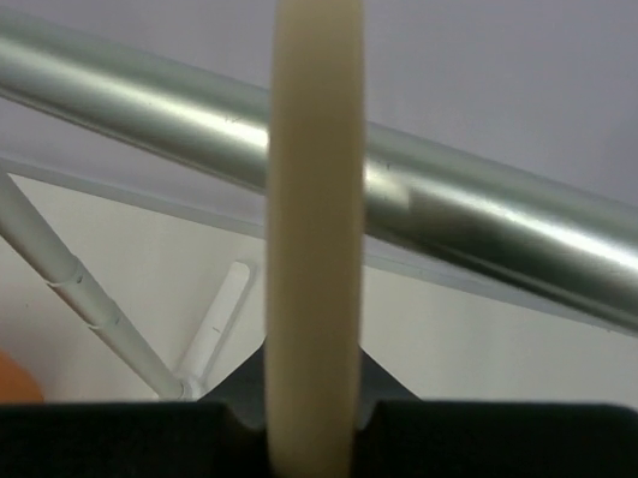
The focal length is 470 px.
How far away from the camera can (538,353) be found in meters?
0.56

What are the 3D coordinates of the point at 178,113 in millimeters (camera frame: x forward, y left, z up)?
(94, 28, 25)

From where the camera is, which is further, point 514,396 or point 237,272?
point 237,272

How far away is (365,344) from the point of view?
570mm

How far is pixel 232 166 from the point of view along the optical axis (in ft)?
0.30

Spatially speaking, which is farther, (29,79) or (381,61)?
(381,61)

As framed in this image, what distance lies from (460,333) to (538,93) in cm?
30.5

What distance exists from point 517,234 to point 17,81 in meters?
0.11

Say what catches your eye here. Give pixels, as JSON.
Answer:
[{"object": "hanger", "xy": [312, 204]}]

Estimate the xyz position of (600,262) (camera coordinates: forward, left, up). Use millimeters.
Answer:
(74, -44, -4)

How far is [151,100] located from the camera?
0.311ft

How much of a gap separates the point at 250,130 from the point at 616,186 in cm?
45.4

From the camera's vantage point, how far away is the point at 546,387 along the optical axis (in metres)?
0.54

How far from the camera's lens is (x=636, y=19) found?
0.32 meters

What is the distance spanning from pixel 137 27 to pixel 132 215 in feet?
0.98

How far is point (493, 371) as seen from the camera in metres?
0.55

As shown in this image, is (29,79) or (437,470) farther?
(29,79)

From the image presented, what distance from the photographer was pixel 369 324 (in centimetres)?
58.5
